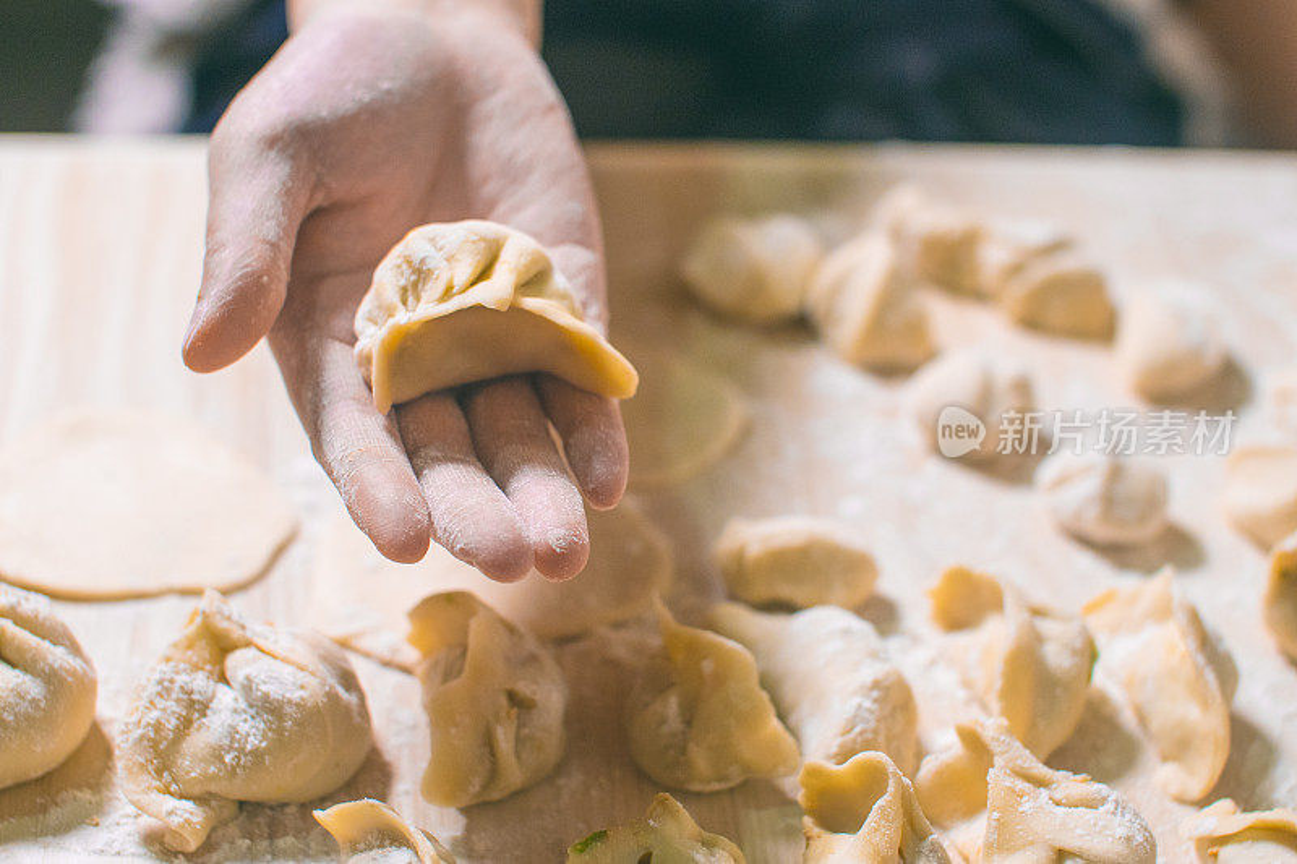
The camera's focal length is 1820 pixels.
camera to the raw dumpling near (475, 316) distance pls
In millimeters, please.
~460 mm.
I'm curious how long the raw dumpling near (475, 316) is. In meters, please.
~0.070 m.
